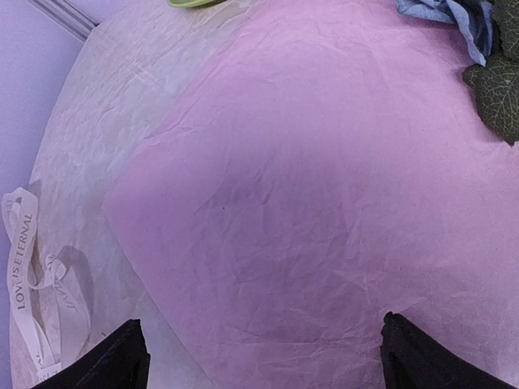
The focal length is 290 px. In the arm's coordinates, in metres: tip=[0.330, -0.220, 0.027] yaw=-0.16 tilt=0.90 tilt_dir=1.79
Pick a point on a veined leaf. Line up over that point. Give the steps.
Veined leaf: pixel (499, 97)
Where the gripper would land: (285, 329)
Gap right in the picture: about 0.107 m
Gap up in the picture: about 0.080 m
Picture right, in the arm's axes = (cos(yaw), sin(yaw)) = (cos(-0.16), sin(-0.16)) = (0.987, -0.159)
Picture up, in the arm's axes = (-sin(yaw), cos(yaw)) = (0.159, 0.987)
Move = gap right * picture right + gap up * picture up = 0.107 * (0.987, -0.159) + 0.080 * (0.159, 0.987) = (0.118, 0.062) m
Goal = tip + move = (0.330, -0.220) + (0.118, 0.062) = (0.448, -0.158) m
Length of the move = sqrt(0.118^2 + 0.062^2) = 0.133 m
Lined up before moving (within 0.02 m)? 0.133 >= 0.02, so no
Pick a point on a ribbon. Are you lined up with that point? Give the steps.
Ribbon: pixel (24, 275)
Where the gripper would land: (285, 329)
Gap right in the picture: about -0.282 m
Gap up in the picture: about 0.017 m
Picture right, in the arm's axes = (cos(yaw), sin(yaw)) = (cos(-0.16), sin(-0.16)) = (0.987, -0.159)
Picture up, in the arm's axes = (-sin(yaw), cos(yaw)) = (0.159, 0.987)
Move = gap right * picture right + gap up * picture up = -0.282 * (0.987, -0.159) + 0.017 * (0.159, 0.987) = (-0.276, 0.062) m
Goal = tip + move = (0.330, -0.220) + (-0.276, 0.062) = (0.054, -0.158) m
Length of the move = sqrt((-0.276)^2 + 0.062^2) = 0.283 m
Lined up (within 0.02 m)? 0.283 >= 0.02, so no
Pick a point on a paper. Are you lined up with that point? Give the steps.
Paper: pixel (308, 203)
Where the gripper would land: (285, 329)
Gap right in the picture: about 0.013 m
Gap up in the picture: about 0.055 m
Picture right, in the arm's axes = (cos(yaw), sin(yaw)) = (cos(-0.16), sin(-0.16)) = (0.987, -0.159)
Picture up, in the arm's axes = (-sin(yaw), cos(yaw)) = (0.159, 0.987)
Move = gap right * picture right + gap up * picture up = 0.013 * (0.987, -0.159) + 0.055 * (0.159, 0.987) = (0.022, 0.052) m
Goal = tip + move = (0.330, -0.220) + (0.022, 0.052) = (0.352, -0.168) m
Length of the move = sqrt(0.022^2 + 0.052^2) = 0.056 m
Lined up (within 0.02 m)? 0.056 >= 0.02, so no
